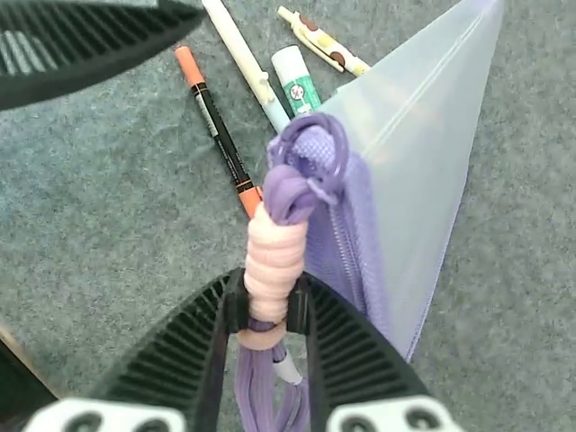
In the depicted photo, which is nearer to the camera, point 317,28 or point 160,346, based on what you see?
point 160,346

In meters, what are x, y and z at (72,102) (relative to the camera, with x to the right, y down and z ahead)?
(-0.141, -0.072, 0.257)

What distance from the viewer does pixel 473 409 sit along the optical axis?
31.1 cm

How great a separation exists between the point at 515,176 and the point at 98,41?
1.003 feet

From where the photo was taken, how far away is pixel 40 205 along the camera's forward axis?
254 millimetres

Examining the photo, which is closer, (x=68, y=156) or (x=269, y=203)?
(x=269, y=203)

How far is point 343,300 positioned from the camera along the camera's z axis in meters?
0.113

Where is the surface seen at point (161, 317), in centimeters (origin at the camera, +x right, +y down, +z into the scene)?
(-9.0, 6.6, 26.9)

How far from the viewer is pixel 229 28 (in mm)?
264

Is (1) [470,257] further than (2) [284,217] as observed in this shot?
Yes

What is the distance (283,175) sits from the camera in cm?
10.0

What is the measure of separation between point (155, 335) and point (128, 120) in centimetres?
20.5

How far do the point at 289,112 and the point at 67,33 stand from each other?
0.615 ft

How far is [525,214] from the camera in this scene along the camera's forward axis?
318 millimetres

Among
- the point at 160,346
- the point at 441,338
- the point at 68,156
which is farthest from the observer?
the point at 441,338

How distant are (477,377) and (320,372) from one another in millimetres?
276

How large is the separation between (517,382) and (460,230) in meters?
0.130

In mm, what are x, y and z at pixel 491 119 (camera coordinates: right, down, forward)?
(149, -75, 312)

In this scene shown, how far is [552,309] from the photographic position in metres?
0.323

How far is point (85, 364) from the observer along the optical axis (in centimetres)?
26.1

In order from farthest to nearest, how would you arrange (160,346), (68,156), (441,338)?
(441,338)
(68,156)
(160,346)

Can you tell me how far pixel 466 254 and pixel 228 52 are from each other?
226mm

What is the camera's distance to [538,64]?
1.049 ft
